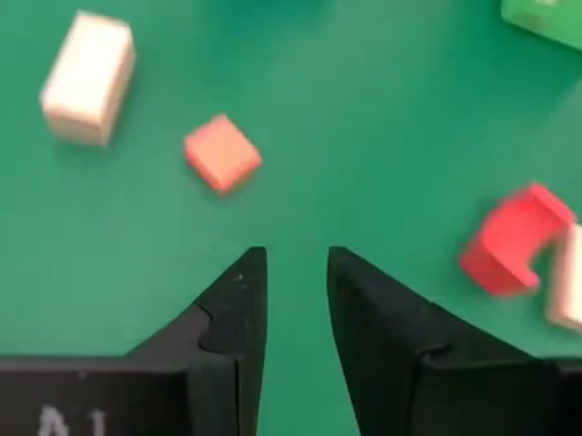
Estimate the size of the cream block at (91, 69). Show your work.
Physical size ≈ 7.0 cm
Endpoints: (68, 139), (108, 18)
Apparent size = √((108 − 68)² + (139 − 18)²) = 127 px
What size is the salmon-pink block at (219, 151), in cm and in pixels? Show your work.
Physical size ≈ 3.9 cm
Endpoints: (199, 128), (243, 178)
Apparent size = √((243 − 199)² + (178 − 128)²) = 67 px
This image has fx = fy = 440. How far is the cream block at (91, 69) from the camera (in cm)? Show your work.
Distance = focal length × physical size / apparent size = 440 × 7.0 / 127 = 24.3 cm
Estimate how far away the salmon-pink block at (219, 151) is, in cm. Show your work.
Distance = focal length × physical size / apparent size = 440 × 3.9 / 67 = 25.6 cm
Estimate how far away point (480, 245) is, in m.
0.248
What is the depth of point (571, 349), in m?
0.259
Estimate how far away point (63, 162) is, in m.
0.241
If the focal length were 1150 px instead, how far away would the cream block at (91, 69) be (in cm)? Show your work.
Distance = focal length × physical size / apparent size = 1150 × 7.0 / 127 = 63.4 cm
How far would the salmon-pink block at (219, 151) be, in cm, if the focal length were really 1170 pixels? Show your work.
Distance = focal length × physical size / apparent size = 1170 × 3.9 / 67 = 68.1 cm
